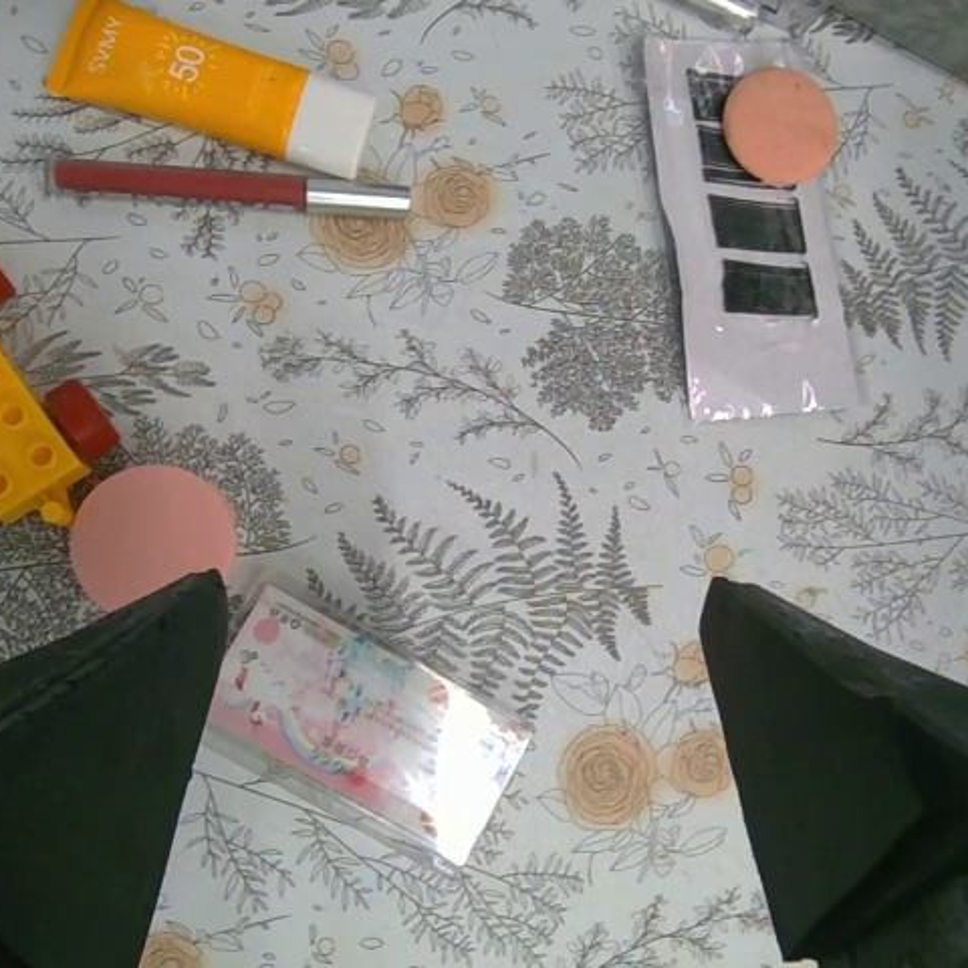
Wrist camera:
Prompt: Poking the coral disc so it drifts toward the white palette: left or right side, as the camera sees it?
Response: left

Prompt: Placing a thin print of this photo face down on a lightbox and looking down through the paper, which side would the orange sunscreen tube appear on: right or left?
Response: right

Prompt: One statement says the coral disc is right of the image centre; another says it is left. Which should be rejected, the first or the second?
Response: the first

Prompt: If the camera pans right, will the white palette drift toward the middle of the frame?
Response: yes

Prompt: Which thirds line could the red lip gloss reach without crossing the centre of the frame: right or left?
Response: left

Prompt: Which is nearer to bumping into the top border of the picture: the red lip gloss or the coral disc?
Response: the red lip gloss

